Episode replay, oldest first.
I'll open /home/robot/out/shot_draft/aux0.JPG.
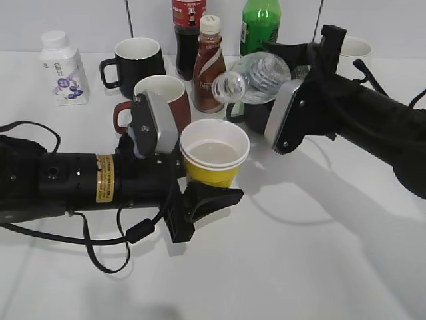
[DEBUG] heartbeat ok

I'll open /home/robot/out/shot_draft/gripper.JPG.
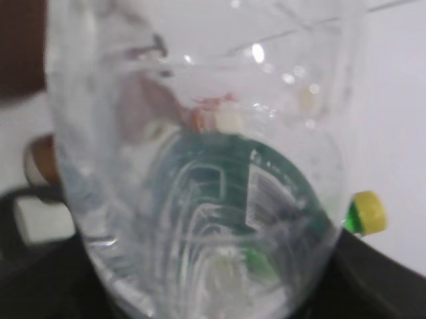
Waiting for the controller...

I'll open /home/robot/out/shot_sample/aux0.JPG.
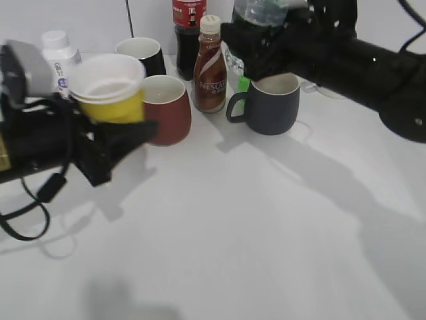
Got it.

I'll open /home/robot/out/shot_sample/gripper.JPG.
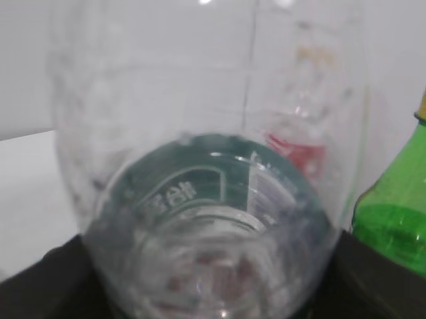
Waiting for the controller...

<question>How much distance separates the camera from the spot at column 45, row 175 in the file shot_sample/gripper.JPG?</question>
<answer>0.44 meters</answer>
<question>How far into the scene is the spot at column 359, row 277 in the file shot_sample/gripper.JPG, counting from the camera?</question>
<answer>0.07 meters</answer>
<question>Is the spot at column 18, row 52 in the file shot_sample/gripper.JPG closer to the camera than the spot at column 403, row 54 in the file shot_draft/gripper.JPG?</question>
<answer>yes</answer>
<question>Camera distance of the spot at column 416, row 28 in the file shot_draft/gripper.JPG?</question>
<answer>0.45 meters</answer>
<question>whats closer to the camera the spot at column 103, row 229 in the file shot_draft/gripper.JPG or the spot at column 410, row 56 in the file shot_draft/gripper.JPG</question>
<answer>the spot at column 103, row 229 in the file shot_draft/gripper.JPG</answer>
